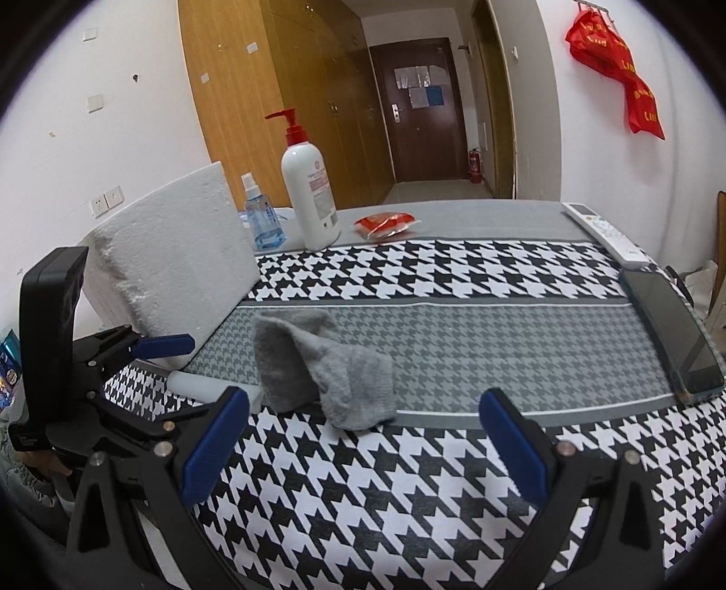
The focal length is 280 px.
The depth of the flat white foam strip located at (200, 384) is 19.7 centimeters.
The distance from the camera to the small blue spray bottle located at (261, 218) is 39.9 centimeters.
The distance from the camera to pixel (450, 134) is 295.8 centimeters.
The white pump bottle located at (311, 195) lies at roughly 32.8 centimeters from the camera.
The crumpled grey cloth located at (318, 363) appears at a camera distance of 14.1 centimeters.
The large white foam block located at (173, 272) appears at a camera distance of 21.3 centimeters.
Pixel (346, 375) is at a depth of 14.3 centimeters.
